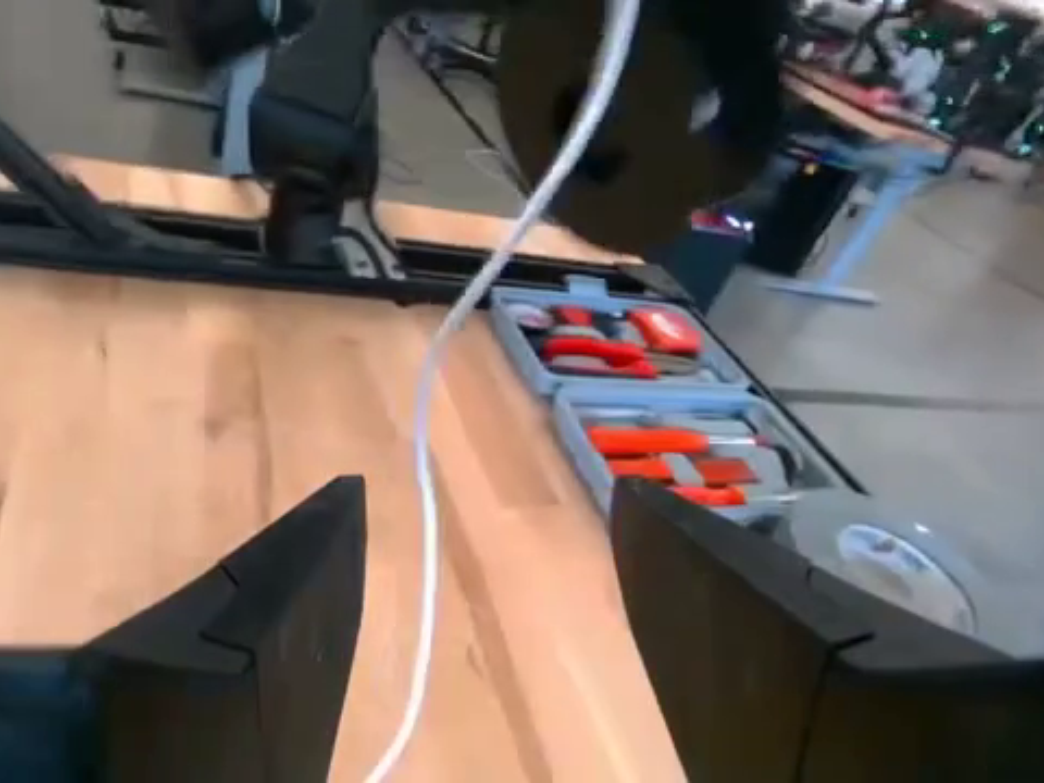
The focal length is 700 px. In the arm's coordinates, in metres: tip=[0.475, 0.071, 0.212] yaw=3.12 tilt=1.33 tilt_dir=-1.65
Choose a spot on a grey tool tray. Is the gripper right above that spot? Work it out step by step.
Grey tool tray: at (649, 403)
Where the gripper would land: below the image
Gap right in the image ≈ 0.202 m
Gap up in the image ≈ 0.341 m
Image right, in the arm's axes = (cos(yaw), sin(yaw)) = (cos(3.12), sin(3.12)) = (-1.000, 0.022)
Image up, in the arm's axes = (-sin(yaw), cos(yaw)) = (-0.022, -1.000)
Move = gap right × image right + gap up × image up = 0.202 × (-1.000, 0.022) + 0.341 × (-0.022, -1.000) = (-0.210, -0.337) m
Target = tip + move = (0.475, 0.071) + (-0.210, -0.337) = (0.265, -0.266) m
Distance to move = √((-0.210)² + (-0.337)²) = 0.397 m
Lined up (within 0.02 m)? 0.397 ≥ 0.02, so no
